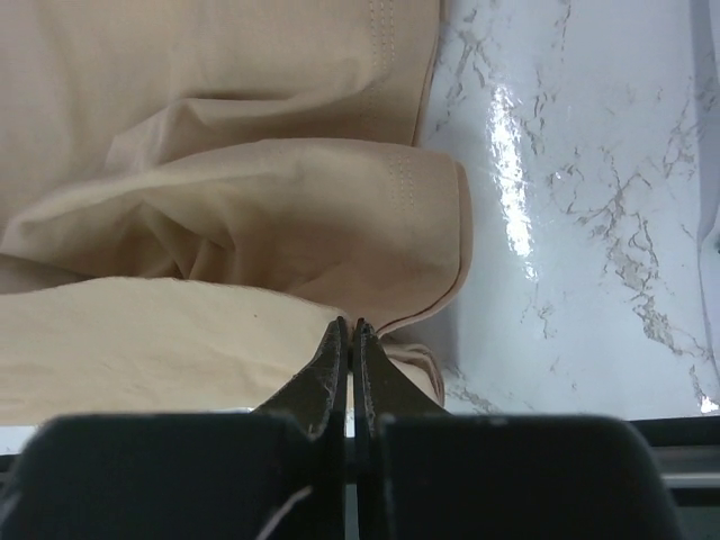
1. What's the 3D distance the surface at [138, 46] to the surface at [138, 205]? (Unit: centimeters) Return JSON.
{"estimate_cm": 6.9}
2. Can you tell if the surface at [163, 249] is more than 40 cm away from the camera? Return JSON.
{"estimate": false}
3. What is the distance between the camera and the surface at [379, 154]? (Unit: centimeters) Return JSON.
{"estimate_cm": 17.1}
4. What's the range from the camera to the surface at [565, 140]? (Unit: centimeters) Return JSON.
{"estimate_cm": 17.6}
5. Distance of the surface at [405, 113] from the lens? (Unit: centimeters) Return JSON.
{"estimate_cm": 18.2}
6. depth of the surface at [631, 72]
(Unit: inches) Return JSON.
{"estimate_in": 6.4}
